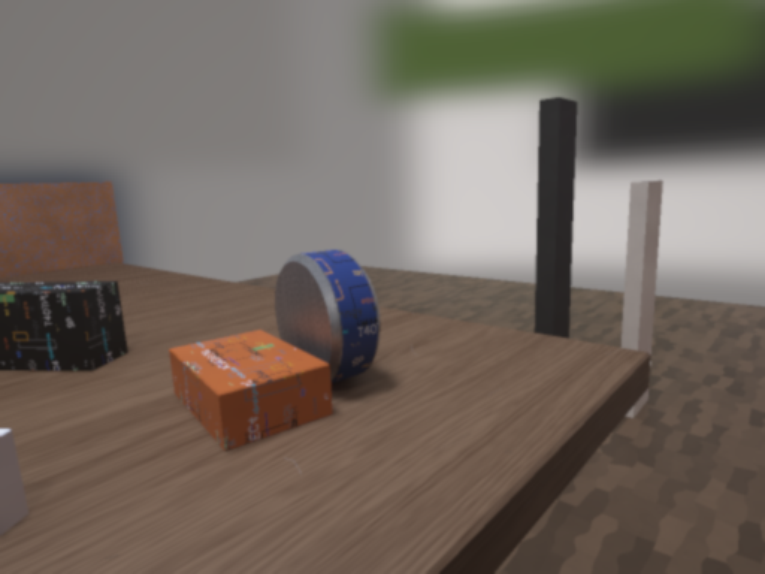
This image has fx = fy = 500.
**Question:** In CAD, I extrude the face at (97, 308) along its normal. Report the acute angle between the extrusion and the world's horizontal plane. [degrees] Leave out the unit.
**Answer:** 0

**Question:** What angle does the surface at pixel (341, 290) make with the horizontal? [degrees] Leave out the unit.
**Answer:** 57

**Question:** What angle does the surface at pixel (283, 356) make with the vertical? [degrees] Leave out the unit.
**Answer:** 90

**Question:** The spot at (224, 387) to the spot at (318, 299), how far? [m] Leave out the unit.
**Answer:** 0.07

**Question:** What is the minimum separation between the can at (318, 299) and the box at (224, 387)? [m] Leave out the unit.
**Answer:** 0.01

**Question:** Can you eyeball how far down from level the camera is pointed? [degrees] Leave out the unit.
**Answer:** 11

